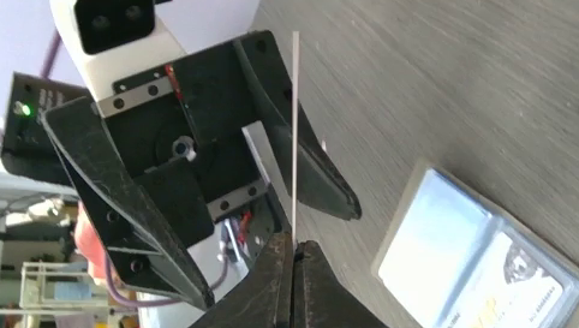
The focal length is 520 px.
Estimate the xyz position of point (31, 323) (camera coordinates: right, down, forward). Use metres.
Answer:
(-2.108, 1.312, 4.260)

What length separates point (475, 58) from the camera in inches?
14.45

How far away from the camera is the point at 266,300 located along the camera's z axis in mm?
93

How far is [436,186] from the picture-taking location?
358 mm

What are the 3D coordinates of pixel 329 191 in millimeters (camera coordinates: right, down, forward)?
(21, 14, 267)

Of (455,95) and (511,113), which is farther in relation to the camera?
(455,95)

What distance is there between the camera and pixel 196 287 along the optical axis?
220 mm

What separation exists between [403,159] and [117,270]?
0.801ft

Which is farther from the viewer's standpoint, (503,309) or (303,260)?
(503,309)

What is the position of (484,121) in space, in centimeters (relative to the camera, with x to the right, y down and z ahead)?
(13.3, -2.8, 35.0)

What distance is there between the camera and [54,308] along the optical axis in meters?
4.399

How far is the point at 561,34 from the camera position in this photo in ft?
1.007

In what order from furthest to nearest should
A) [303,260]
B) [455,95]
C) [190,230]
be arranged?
[455,95] > [190,230] > [303,260]

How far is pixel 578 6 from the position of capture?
0.984 feet

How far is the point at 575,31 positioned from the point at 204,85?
21.7cm

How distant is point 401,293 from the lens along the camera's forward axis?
14.80 inches

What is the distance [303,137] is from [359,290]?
216 millimetres

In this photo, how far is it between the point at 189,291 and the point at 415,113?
25.8cm

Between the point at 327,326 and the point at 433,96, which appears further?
the point at 433,96

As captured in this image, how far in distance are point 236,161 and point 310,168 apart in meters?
0.065

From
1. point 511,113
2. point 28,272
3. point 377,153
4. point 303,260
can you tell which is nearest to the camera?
point 303,260

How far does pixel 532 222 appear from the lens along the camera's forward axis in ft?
0.998

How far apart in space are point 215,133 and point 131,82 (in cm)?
5.3
